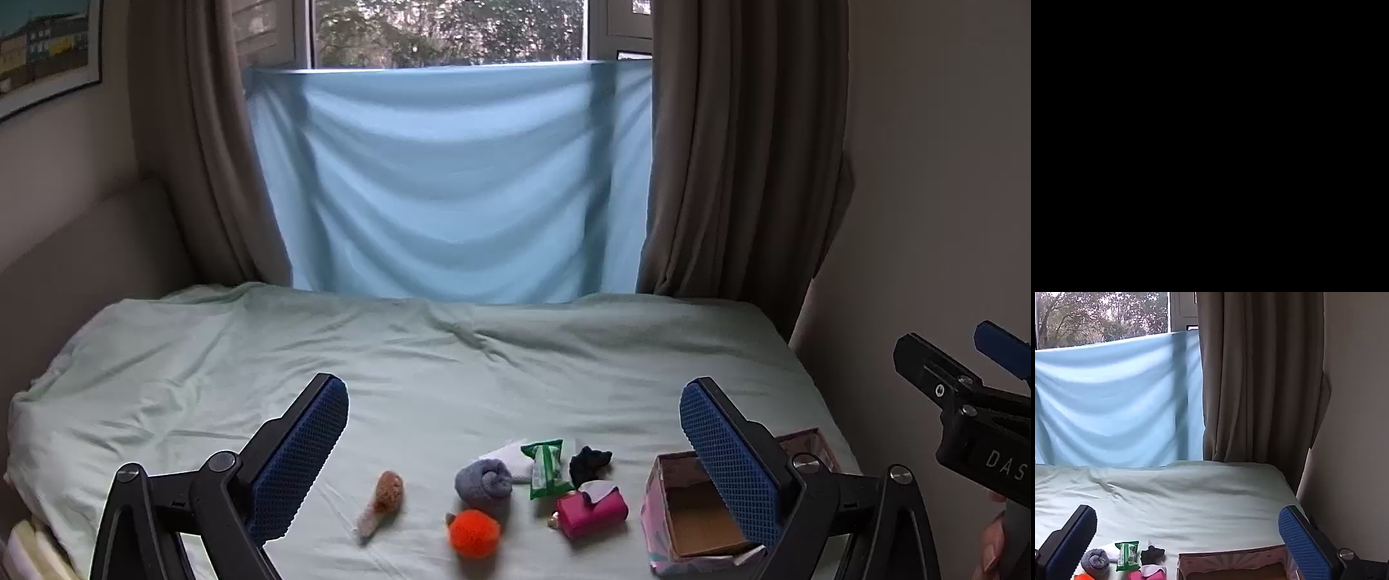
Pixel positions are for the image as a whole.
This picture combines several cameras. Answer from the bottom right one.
Operator: Answer this for the image: the green tissue pack at [1128, 556] closer to the camera than point [1316, 444]? Reply YES or NO.
Robot: YES
Operator: Distance from the green tissue pack at [1128, 556] to point [1304, 564] (inches)? Roughly is fine.
Robot: I get 23in.
Operator: Judge whether the grey rolled cloth at [1096, 562] lies more than 40in away from the camera. Reply YES or NO.
Robot: NO
Operator: Let me know the depth of the black cloth at [1152, 554]. Report lengths in inches. Roughly is fine.
Robot: The black cloth at [1152, 554] sits about 22in away.
